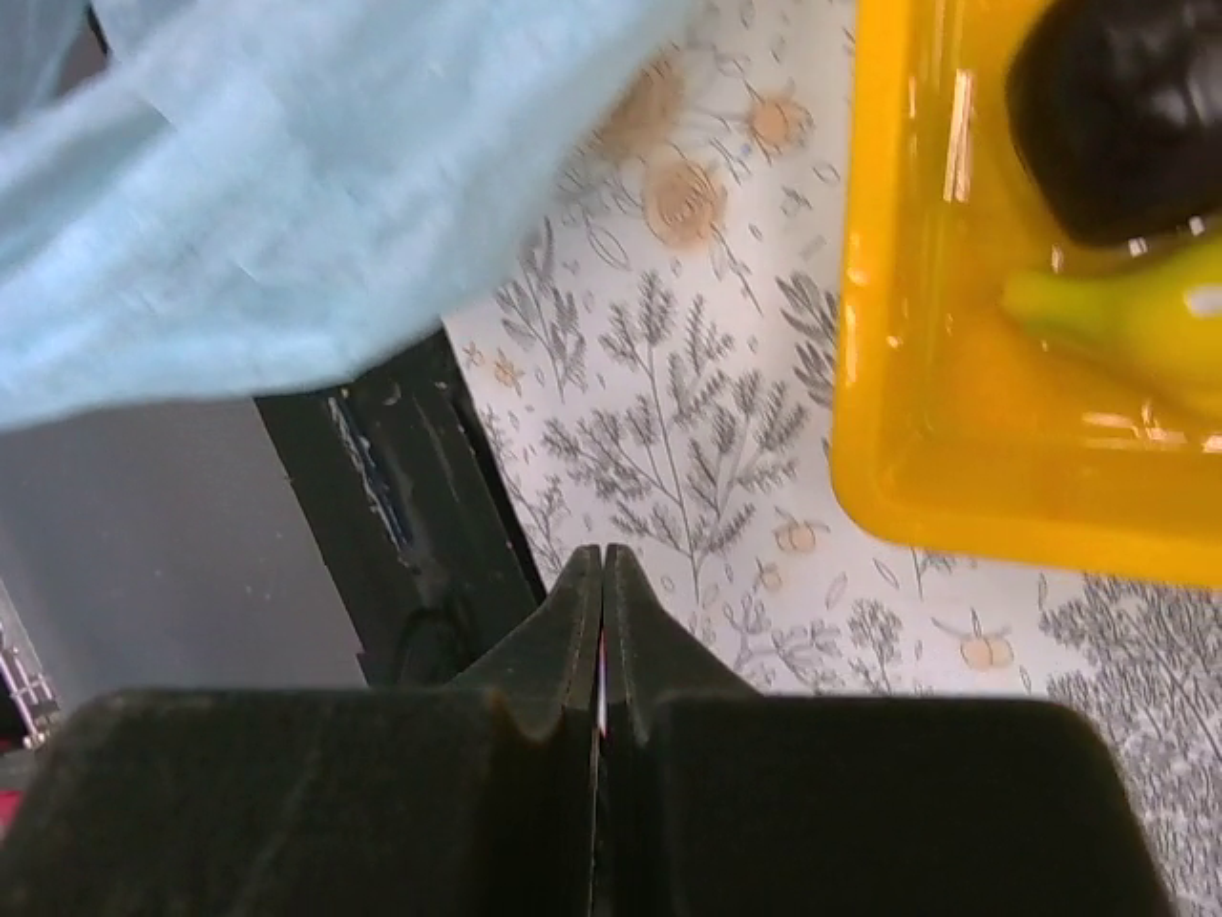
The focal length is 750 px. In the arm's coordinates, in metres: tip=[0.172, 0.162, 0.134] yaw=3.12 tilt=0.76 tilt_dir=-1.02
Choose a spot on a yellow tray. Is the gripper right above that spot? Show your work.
Yellow tray: pixel (982, 444)
Spot straight below the gripper: (776, 442)
Offset right in the image ≈ 0.064 m
Offset up in the image ≈ 0.009 m
Image right, in the arm's axes = (cos(yaw), sin(yaw)) = (cos(3.12), sin(3.12)) = (-1.000, 0.022)
Image up, in the arm's axes = (-sin(yaw), cos(yaw)) = (-0.022, -1.000)
Move = offset right * image right + offset up * image up = 0.064 * (-1.000, 0.022) + 0.009 * (-0.022, -1.000) = (-0.064, -0.008) m
Goal = tip + move = (0.172, 0.162) + (-0.064, -0.008) = (0.108, 0.154) m
Length of the move = sqrt((-0.064)^2 + (-0.008)^2) = 0.064 m
Lined up (within 0.02 m)? 0.064 >= 0.02, so no
